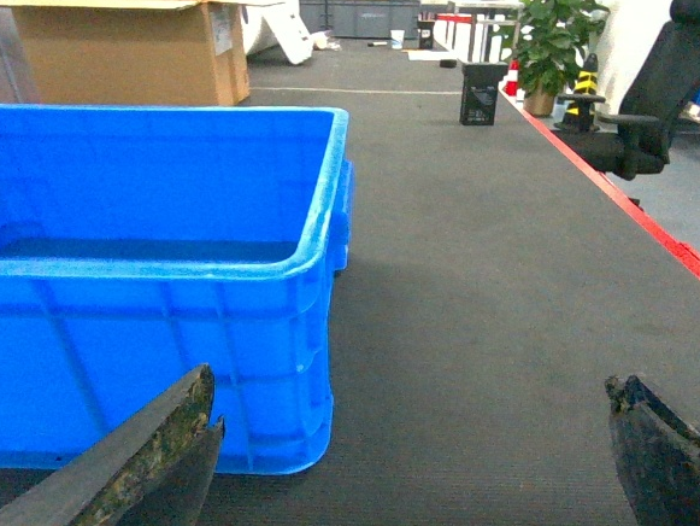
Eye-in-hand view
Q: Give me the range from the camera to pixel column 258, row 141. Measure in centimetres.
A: 53.2 centimetres
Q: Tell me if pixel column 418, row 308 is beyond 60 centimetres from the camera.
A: no
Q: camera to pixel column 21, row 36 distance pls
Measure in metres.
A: 1.174 metres
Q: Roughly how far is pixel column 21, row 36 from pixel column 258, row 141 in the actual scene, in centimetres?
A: 101.8 centimetres
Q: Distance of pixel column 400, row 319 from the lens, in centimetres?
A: 49.3 centimetres
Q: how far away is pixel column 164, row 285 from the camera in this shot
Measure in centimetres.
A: 24.9 centimetres
